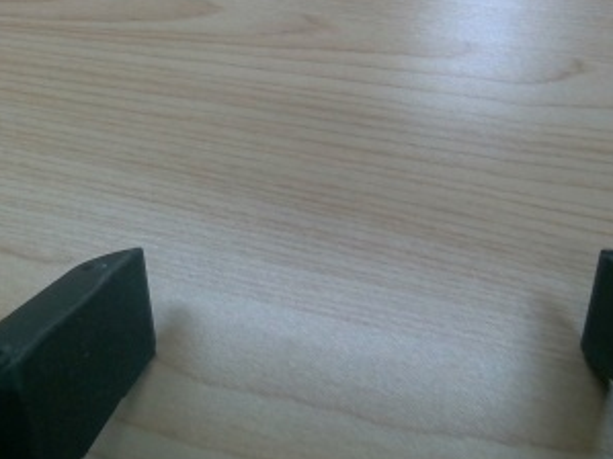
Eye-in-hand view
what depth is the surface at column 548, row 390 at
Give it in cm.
8.8 centimetres
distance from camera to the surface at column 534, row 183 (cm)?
11.2 centimetres
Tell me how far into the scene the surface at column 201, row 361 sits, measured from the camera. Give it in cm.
9.5 centimetres
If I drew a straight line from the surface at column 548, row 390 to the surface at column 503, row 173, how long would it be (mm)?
54 millimetres
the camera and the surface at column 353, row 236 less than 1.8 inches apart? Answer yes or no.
no
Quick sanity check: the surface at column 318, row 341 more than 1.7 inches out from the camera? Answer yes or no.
yes
